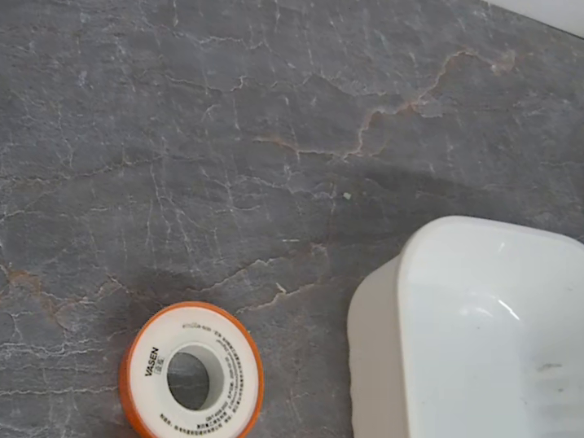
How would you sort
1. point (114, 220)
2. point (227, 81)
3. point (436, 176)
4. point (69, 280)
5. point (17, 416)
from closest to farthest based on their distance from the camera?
1. point (17, 416)
2. point (69, 280)
3. point (114, 220)
4. point (227, 81)
5. point (436, 176)

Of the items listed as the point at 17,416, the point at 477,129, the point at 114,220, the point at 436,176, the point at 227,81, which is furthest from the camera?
the point at 477,129

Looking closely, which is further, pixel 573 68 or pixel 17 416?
pixel 573 68

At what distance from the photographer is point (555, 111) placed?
0.509 m

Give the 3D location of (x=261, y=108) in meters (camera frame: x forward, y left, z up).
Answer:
(0.367, 0.023, 0.065)

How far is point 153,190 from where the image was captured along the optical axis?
1.011 ft

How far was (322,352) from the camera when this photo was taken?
325mm

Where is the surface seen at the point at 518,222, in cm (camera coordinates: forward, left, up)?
(44.4, -15.7, -0.6)

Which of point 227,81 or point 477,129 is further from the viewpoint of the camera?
point 477,129

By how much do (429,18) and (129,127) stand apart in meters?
0.268

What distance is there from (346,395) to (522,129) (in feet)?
0.866

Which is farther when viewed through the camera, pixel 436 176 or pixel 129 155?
pixel 436 176

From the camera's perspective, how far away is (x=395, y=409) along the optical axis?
272mm

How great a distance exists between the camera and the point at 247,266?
32.1 cm

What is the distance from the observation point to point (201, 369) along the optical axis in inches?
11.21

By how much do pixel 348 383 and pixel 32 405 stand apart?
0.179 m

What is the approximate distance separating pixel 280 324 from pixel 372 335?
51 mm

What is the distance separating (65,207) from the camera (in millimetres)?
279

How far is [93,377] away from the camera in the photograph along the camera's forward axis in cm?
25.5

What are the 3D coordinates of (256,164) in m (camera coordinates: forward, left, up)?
(0.349, 0.025, 0.031)

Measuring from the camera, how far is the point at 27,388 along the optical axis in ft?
0.781

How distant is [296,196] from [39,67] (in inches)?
6.67

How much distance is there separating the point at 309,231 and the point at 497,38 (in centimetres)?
25.7
